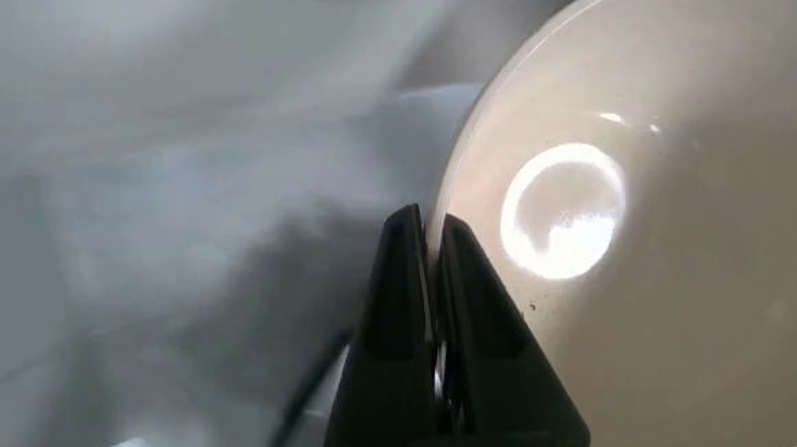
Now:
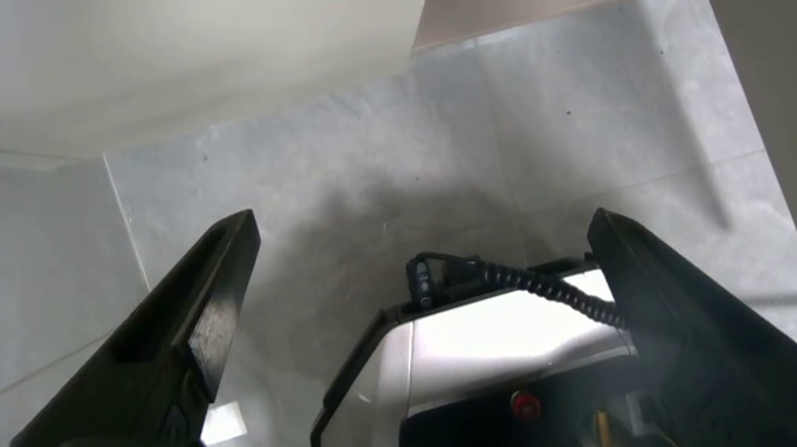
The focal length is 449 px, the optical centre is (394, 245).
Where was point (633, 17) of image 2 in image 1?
hidden
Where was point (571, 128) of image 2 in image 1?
hidden
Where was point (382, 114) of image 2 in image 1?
[341, 148]
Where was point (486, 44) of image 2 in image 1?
[437, 95]
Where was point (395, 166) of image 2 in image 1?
[351, 196]
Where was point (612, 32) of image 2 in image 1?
hidden
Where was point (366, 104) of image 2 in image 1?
[328, 138]
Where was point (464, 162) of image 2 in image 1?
[413, 196]
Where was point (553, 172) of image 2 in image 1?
hidden
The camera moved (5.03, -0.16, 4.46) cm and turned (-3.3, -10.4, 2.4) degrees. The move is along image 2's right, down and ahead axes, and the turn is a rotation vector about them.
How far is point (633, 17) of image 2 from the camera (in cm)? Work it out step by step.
Same point in image 1: hidden, so can't triangulate
Depth by eye ≈ 59.1 cm
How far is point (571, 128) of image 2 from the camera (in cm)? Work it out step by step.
Same point in image 1: hidden, so can't triangulate
Depth by eye ≈ 61.9 cm
